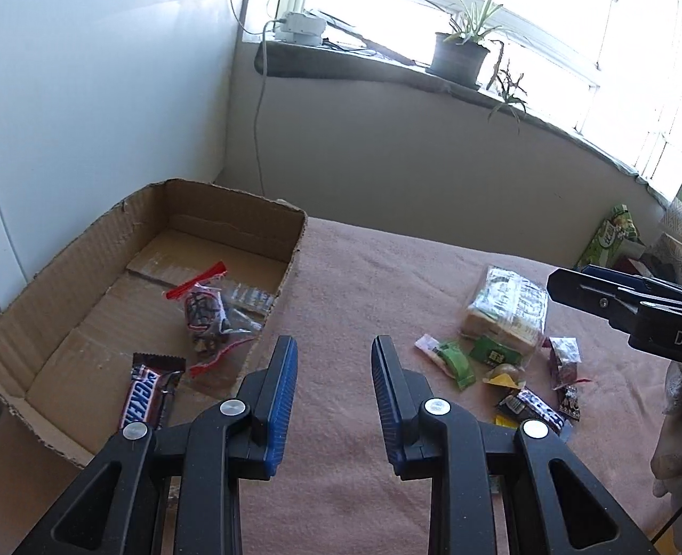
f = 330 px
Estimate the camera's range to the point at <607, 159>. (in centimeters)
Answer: I'd say 70.5 cm.
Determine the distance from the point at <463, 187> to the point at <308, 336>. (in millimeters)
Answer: Just about 665 mm.
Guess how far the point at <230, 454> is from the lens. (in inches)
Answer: Estimated at 2.6 in.
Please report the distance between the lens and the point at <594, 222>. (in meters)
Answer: That's 0.846 m.
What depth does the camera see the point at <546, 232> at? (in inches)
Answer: Looks like 34.2 in.
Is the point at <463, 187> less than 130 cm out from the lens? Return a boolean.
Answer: true
